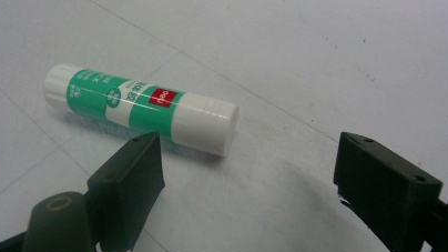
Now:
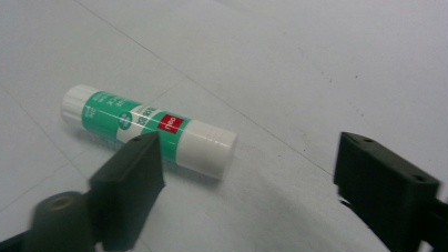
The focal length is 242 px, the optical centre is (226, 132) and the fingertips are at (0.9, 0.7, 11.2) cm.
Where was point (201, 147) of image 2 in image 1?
[198, 121]
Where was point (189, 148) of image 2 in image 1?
[184, 123]
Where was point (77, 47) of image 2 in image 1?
[60, 28]
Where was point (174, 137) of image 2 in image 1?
[168, 111]
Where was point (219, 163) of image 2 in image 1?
[218, 138]
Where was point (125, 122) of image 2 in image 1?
[114, 99]
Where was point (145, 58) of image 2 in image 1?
[134, 35]
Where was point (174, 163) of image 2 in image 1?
[170, 142]
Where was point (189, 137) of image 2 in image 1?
[183, 110]
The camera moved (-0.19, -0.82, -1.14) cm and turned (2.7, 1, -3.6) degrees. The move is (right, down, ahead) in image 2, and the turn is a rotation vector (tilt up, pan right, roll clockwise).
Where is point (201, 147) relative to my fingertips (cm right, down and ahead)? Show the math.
In image 1: (198, 121)
Lens distortion: small
Corrected for the turn = (198, 121) rotated by (-2.7, -1, 3.6) degrees = (194, 131)
Parallax in y = 131 - 147 = -16 px
Pixels from centre = 131 - 132 = -1 px
Depth = (focal length · move down - pixels from centre · move ahead) / parallax = (242 · (-0.82) - (-1) · (-1.14)) / (-16) = (-198.44 - 1.14) / (-16) = -199.58 / (-16) = 12.5 cm
Right of the camera = (x - centre x) · depth / focal length = (201 - 226) · 12.5 / 242 = -1.3 cm
Down from the camera = (y - centre y) · depth / focal length = (147 - 132) · 12.5 / 242 = 0.8 cm
From the fingertips = (right, down, depth) - fingertips = (-1.3, 0.8, 12.5) - (0.9, 0.7, 11.2) = (-2.2, 0.1, 1.3) cm
Would the fingertips close on that exact spot? maybe
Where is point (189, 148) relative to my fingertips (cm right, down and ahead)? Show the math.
In image 1: (184, 123)
Lens distortion: small
Corrected for the turn = (184, 123) rotated by (-2.7, -1, 3.6) degrees = (180, 132)
Parallax in y = 132 - 148 = -16 px
Pixels from centre = 132 - 132 = 0 px
Depth = (focal length · move down - pixels from centre · move ahead) / parallax = (242 · (-0.82) - 0 · (-1.14)) / (-16) = (-198.44 - 0) / (-16) = -198.44 / (-16) = 12.4 cm
Right of the camera = (x - centre x) · depth / focal length = (189 - 226) · 12.4 / 242 = -1.9 cm
Down from the camera = (y - centre y) · depth / focal length = (148 - 132) · 12.4 / 242 = 0.8 cm
From the fingertips = (right, down, depth) - fingertips = (-1.9, 0.8, 12.4) - (0.9, 0.7, 11.2) = (-2.8, 0.1, 1.2) cm
Would the fingertips close on that exact spot? maybe
